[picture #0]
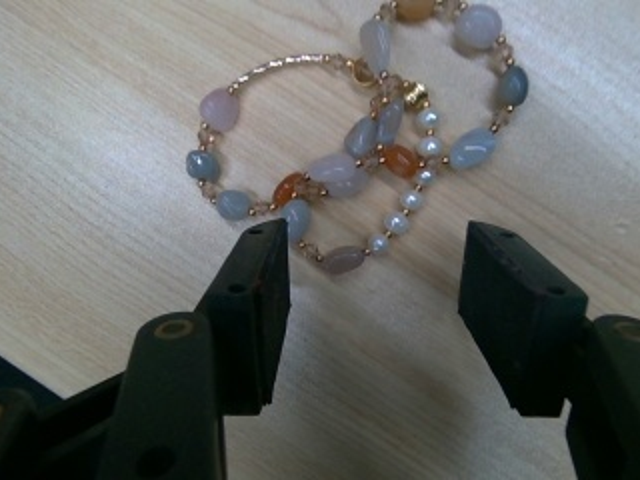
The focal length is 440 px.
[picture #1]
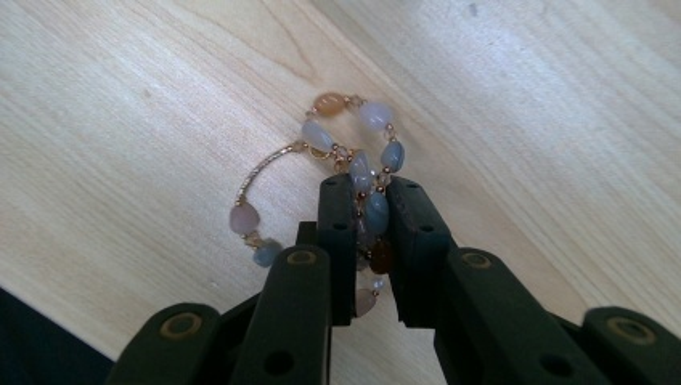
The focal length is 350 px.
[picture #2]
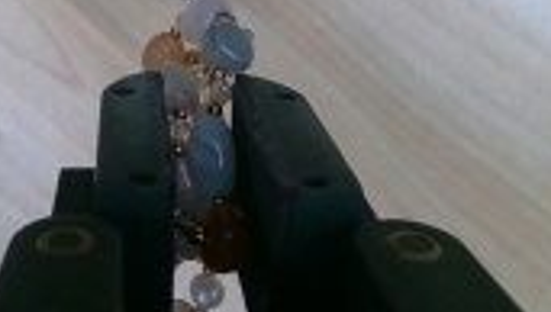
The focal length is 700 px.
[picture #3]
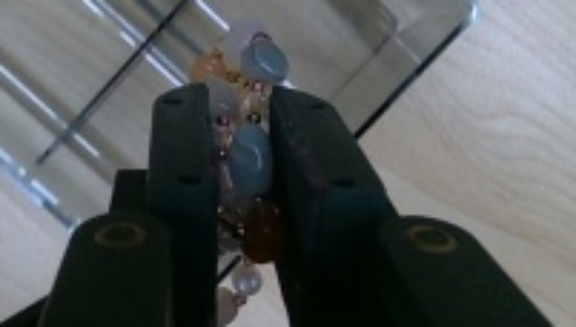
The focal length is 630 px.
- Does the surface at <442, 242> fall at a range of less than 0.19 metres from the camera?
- Yes.
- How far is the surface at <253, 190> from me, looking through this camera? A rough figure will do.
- Approximately 0.09 metres.
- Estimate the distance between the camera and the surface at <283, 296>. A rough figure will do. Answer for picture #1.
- Approximately 0.06 metres.
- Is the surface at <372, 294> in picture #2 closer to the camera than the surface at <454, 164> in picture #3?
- Yes.
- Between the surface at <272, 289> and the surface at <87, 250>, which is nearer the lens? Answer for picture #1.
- The surface at <272, 289>.
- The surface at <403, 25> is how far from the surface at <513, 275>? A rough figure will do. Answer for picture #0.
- Approximately 0.07 metres.
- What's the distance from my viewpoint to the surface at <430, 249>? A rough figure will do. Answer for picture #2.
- Approximately 0.08 metres.
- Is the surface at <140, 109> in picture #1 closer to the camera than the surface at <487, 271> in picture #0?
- No.
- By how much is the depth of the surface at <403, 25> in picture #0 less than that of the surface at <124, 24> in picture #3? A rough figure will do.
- 0.10 metres.
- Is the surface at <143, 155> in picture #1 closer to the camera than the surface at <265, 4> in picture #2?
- Yes.
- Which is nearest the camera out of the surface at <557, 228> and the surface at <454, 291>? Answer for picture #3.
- The surface at <454, 291>.
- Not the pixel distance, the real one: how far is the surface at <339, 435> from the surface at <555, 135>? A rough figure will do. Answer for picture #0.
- Approximately 0.10 metres.
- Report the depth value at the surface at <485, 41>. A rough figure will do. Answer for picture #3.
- Approximately 0.23 metres.
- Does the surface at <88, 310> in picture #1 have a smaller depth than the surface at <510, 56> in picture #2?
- Yes.
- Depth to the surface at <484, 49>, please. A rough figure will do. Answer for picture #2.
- Approximately 0.22 metres.
